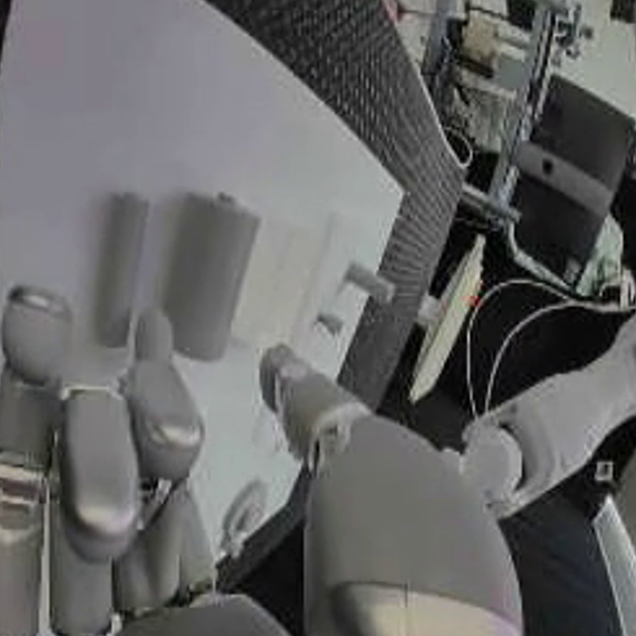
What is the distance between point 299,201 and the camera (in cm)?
23.1

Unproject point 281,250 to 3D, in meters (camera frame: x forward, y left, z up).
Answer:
(0.233, 0.023, 0.036)

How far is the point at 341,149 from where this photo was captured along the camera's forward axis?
25.5cm

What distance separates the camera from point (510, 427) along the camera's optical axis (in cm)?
45.5

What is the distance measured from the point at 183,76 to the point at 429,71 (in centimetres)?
128.2

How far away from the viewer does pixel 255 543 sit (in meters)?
0.463

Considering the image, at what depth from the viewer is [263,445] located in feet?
1.081

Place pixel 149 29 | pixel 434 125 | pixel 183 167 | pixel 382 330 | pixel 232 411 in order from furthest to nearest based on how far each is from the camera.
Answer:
pixel 382 330
pixel 434 125
pixel 232 411
pixel 183 167
pixel 149 29

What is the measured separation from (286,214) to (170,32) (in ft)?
0.392

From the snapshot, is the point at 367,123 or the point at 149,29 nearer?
the point at 149,29

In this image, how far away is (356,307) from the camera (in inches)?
16.01

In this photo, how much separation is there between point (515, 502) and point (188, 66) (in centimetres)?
49.3

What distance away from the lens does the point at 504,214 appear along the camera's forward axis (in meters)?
1.140

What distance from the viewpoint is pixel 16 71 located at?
0.073 m

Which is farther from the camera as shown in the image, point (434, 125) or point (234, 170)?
point (434, 125)

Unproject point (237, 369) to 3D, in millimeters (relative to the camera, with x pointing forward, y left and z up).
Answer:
(239, 56, -29)
